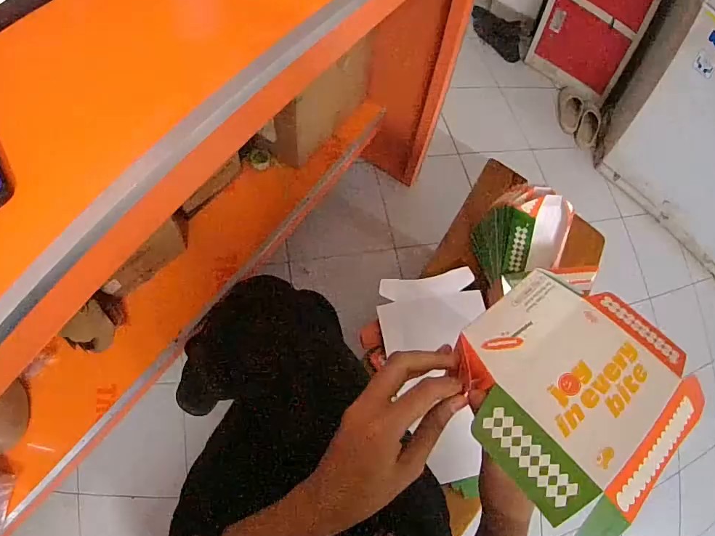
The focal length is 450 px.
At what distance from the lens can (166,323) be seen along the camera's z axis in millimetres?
900

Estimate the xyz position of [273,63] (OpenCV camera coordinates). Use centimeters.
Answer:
(-6.1, -16.4, 32.6)

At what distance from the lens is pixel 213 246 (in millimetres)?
969

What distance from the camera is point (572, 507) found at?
21.7 cm

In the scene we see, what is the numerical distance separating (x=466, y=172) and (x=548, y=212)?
83.6 cm

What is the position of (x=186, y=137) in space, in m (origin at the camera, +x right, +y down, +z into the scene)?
(-0.117, -0.092, 0.285)

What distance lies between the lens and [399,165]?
1.268m

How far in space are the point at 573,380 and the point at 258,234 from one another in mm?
829

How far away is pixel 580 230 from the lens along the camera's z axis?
80.5cm

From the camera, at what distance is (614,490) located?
215 millimetres

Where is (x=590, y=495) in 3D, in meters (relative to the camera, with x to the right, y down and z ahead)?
(0.150, 0.132, 0.217)

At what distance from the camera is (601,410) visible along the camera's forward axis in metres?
0.253

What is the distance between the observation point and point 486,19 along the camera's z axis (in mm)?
1760

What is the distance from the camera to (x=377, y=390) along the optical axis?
0.961 ft
